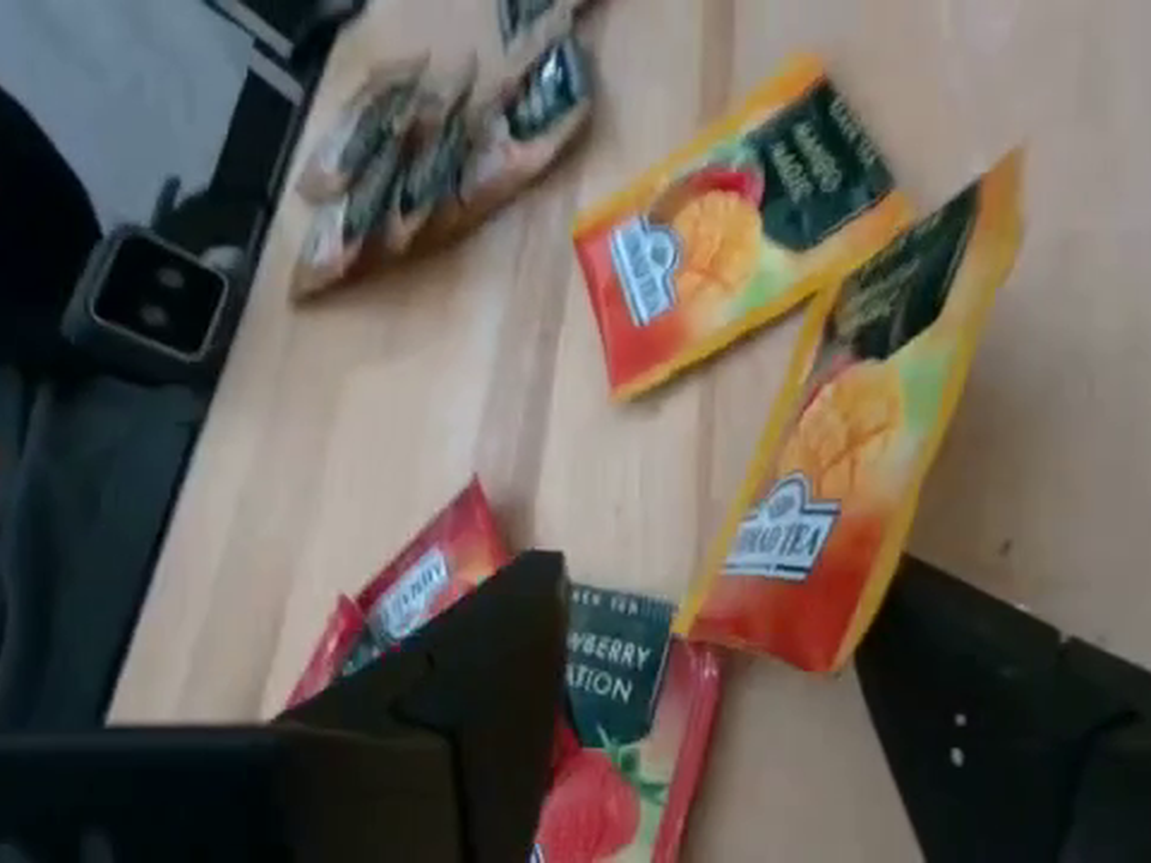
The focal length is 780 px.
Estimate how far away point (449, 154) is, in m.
0.238
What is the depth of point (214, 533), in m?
0.265
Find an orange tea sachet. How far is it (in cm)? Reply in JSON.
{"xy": [770, 202], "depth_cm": 17.5}
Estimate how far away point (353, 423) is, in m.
0.242
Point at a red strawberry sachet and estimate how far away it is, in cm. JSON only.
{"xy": [452, 554], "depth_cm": 18.2}
